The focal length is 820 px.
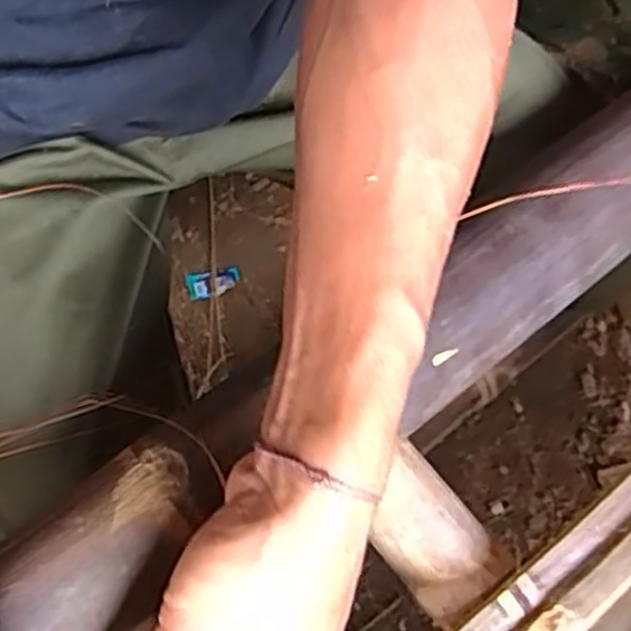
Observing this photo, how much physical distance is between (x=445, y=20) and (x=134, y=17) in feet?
0.710

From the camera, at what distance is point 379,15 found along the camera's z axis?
0.287m

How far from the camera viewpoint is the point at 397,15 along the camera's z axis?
284 mm

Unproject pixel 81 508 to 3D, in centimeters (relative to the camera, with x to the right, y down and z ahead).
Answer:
(-9.4, 7.7, 32.5)

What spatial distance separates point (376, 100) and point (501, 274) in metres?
0.145

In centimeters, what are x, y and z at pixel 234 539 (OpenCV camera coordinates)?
(-2.6, 7.0, 25.9)

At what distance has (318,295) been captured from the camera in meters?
0.285

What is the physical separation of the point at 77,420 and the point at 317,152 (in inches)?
7.43

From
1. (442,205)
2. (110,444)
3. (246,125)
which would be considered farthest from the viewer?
(246,125)

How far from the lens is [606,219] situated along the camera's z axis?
41.9 centimetres

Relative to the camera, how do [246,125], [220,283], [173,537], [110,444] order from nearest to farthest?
[173,537], [110,444], [246,125], [220,283]

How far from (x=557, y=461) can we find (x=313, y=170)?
508 mm

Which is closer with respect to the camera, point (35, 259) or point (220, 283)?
point (35, 259)

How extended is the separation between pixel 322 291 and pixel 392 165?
48 mm

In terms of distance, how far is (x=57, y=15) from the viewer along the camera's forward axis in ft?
1.353

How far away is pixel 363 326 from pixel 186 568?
96 millimetres

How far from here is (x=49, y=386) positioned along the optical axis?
39.4 centimetres

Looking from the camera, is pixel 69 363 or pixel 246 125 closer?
pixel 69 363

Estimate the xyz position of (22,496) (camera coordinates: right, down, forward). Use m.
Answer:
(-0.142, 0.088, 0.390)

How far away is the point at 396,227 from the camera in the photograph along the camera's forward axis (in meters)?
0.277

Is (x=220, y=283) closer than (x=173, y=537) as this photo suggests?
No

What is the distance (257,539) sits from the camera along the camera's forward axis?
0.257 meters

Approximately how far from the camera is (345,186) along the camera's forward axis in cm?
28.6
